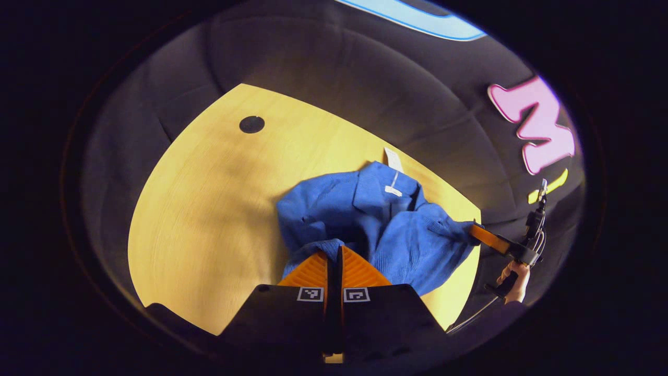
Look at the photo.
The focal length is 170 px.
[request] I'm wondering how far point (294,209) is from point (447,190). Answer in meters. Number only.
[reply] 0.527
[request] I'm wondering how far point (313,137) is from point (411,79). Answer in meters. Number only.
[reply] 0.254
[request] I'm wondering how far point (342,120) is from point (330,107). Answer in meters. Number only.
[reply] 0.062
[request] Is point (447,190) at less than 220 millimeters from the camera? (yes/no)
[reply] No.
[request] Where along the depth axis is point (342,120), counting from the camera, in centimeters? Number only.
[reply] 39.4
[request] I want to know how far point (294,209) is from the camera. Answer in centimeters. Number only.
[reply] 26.8
